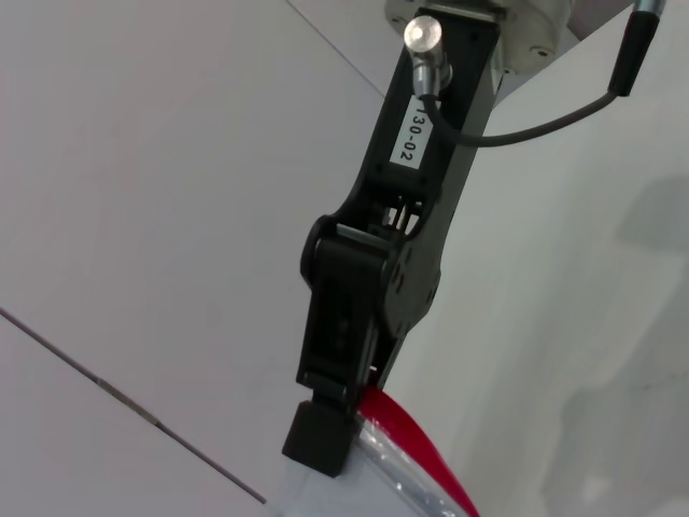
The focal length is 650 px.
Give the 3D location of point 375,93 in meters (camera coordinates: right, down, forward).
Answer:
(0.036, -0.162, 0.631)

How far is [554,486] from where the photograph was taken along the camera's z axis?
0.282m

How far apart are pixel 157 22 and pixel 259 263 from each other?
0.204 metres

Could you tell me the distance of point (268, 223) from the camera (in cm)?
51.1

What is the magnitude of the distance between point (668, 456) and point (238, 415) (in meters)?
0.276

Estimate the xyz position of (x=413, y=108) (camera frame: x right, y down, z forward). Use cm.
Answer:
(2.2, -4.5, 19.2)

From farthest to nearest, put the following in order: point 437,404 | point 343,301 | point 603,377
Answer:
1. point 437,404
2. point 603,377
3. point 343,301

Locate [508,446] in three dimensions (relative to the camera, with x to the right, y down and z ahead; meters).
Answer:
(0.084, 0.091, 0.323)

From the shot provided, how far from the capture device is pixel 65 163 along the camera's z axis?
435mm

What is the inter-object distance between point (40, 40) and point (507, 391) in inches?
14.99

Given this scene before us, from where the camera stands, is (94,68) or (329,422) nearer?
(329,422)

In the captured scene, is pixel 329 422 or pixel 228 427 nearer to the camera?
pixel 329 422

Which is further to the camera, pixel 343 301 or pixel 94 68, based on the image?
pixel 94 68

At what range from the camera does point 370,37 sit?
649 millimetres

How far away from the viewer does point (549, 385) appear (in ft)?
1.060

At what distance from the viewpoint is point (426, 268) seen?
21.4cm

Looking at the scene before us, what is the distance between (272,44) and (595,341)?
1.287 ft

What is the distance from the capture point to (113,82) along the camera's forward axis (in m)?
0.475

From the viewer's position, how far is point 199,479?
0.414 meters

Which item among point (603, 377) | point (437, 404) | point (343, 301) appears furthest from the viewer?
point (437, 404)

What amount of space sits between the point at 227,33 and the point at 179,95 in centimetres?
8.4

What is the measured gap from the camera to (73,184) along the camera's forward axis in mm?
433

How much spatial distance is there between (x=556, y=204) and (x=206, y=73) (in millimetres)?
288
